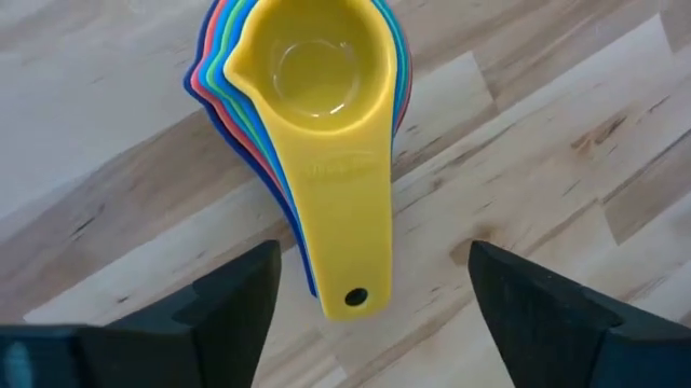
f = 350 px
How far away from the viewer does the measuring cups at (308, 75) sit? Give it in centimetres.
12.9
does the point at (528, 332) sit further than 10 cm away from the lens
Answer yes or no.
no
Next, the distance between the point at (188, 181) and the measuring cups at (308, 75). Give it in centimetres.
9.3
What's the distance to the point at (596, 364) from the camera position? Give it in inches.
2.4
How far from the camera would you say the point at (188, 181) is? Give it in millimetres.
180
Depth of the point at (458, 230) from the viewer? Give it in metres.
0.221
